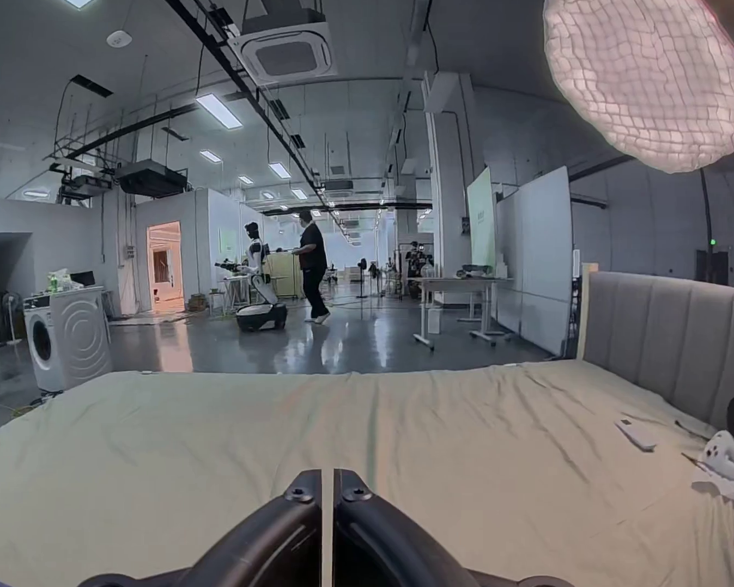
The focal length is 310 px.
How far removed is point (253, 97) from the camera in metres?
3.93

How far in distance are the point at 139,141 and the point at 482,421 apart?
8.10 m

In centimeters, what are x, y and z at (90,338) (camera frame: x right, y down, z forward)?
(-223.1, 28.8, 182.6)

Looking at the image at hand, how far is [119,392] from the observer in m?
0.76

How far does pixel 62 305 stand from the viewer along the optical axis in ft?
5.13

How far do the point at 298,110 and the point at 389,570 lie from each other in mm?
7771

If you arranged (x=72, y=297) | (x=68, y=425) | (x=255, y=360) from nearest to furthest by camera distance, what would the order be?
1. (x=68, y=425)
2. (x=72, y=297)
3. (x=255, y=360)

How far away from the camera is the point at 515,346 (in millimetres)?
3189

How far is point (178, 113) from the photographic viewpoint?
12.700 ft

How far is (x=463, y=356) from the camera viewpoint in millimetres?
2854

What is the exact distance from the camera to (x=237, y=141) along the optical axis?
6429 mm

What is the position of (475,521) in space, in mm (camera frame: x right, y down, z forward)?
(167, 313, 344)

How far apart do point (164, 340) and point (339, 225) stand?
459.5cm

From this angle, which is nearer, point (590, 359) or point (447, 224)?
point (590, 359)

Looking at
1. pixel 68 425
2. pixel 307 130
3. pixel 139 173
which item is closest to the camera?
pixel 68 425

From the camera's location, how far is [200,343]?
3.58 m

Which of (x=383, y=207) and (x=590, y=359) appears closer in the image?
(x=590, y=359)

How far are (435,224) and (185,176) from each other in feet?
19.16

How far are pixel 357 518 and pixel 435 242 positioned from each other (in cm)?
633.5

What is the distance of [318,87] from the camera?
5747mm

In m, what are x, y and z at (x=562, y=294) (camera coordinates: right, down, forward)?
(1.801, -0.043, 2.531)

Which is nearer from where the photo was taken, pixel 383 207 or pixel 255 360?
pixel 255 360

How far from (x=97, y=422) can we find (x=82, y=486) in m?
0.31
